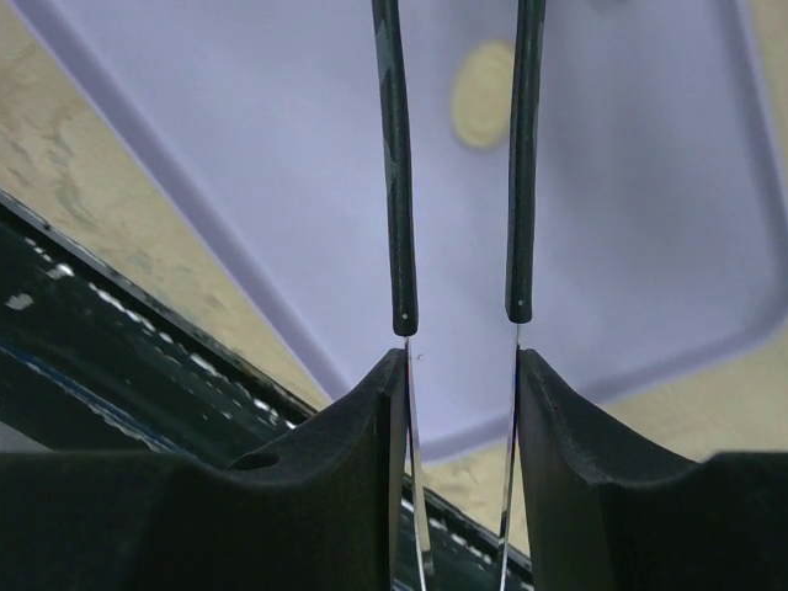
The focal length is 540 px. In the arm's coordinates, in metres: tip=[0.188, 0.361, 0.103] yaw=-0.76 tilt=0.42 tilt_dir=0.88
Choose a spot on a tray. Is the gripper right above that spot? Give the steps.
Tray: at (229, 85)
Going straight down, the gripper lands at: (472, 242)
Gap right in the picture ≈ -0.092 m
Gap up in the picture ≈ 0.063 m
Picture right, in the arm's axes = (cos(yaw), sin(yaw)) = (cos(-0.76), sin(-0.76)) = (0.725, -0.689)
Picture up, in the arm's axes = (-sin(yaw), cos(yaw)) = (0.689, 0.725)
Move = gap right × picture right + gap up × picture up = -0.092 × (0.725, -0.689) + 0.063 × (0.689, 0.725) = (-0.023, 0.109) m
New position = tip + move = (0.188, 0.361) + (-0.023, 0.109) = (0.165, 0.470) m
Distance to move = √((-0.023)² + 0.109²) = 0.111 m
Lined up (within 0.02 m)? 0.111 ≥ 0.02, so no
